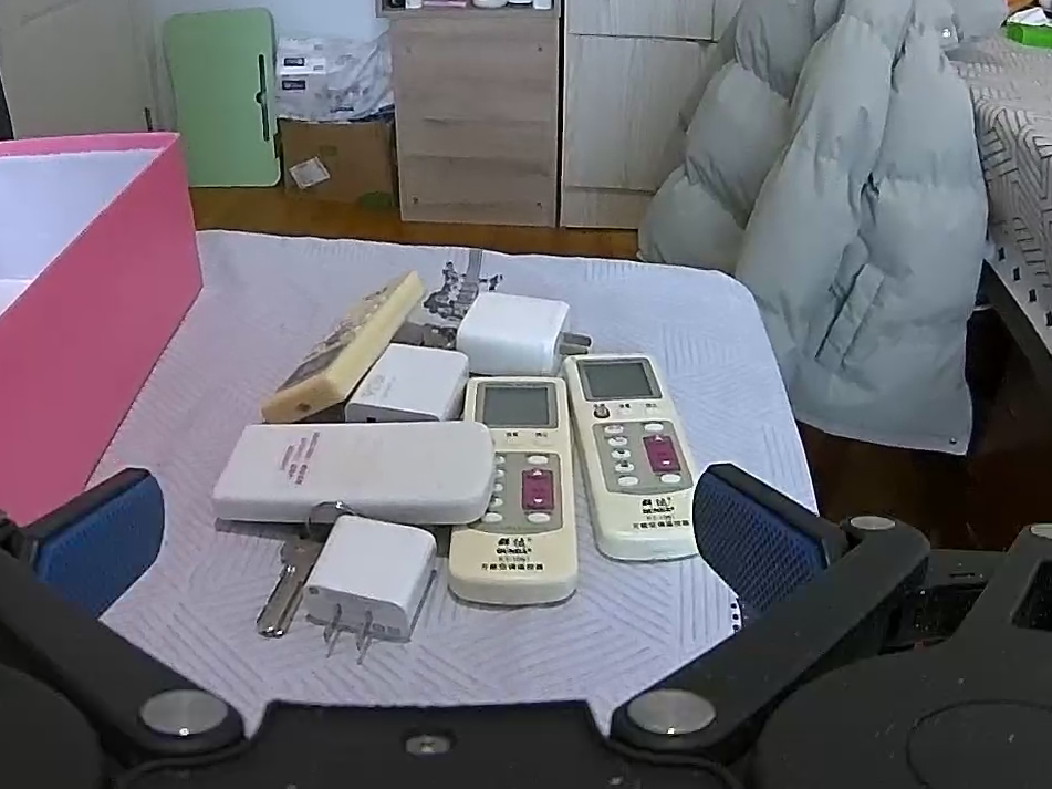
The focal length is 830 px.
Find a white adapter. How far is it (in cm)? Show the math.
Pixel: (408, 383)
Endpoints: (362, 382), (465, 382)
Span in the image = 465 − 362 = 103 px
True span ≈ 5.1 cm
Distance from the camera = focal length × true span / span in the image = 830 × 5.1 / 103 = 41.1 cm
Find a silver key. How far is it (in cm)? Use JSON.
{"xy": [284, 582], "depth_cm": 32.2}
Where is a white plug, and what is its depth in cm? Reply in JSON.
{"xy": [370, 579], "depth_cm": 30.1}
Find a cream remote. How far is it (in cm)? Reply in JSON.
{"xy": [516, 494], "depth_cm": 34.7}
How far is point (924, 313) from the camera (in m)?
0.855
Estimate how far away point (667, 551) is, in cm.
32.1
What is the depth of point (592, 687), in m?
0.272
